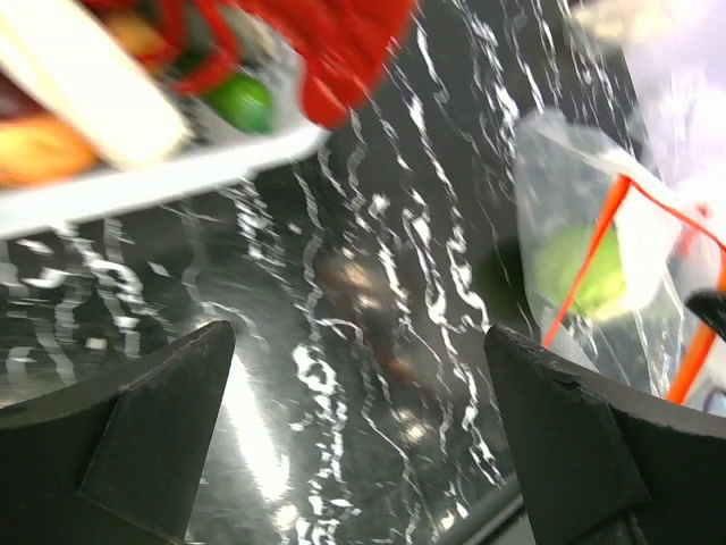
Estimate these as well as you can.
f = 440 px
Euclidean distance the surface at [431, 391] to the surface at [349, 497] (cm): 11
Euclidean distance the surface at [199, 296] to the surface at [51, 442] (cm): 25
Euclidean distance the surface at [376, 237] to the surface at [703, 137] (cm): 47
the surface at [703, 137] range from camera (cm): 55
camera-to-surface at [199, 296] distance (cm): 31
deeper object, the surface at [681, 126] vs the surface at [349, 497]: surface at [681, 126]
